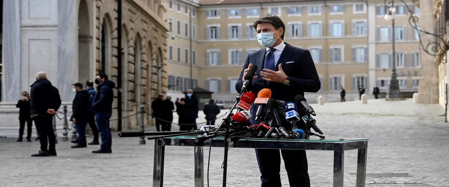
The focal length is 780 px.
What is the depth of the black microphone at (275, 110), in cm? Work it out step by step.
Opposite edges: (272, 98), (277, 125)
Actual size across the view ≈ 18.8 cm
Size in pixels = √((277 - 272)² + (125 - 98)²) = 27 px
Depth = focal length × actual size / size in pixels = 780 × 18.8 / 27 = 543.1 cm
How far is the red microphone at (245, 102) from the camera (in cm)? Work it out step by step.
Opposite edges: (250, 92), (242, 109)
Actual size across the view ≈ 12.9 cm
Size in pixels = √((250 - 242)² + (109 - 92)²) = 19 px
Depth = focal length × actual size / size in pixels = 780 × 12.9 / 19 = 529.6 cm
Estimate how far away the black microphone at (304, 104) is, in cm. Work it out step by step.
Opposite edges: (296, 94), (314, 116)
Actual size across the view ≈ 19.4 cm
Size in pixels = √((314 - 296)² + (116 - 94)²) = 28 px
Depth = focal length × actual size / size in pixels = 780 × 19.4 / 28 = 540.4 cm
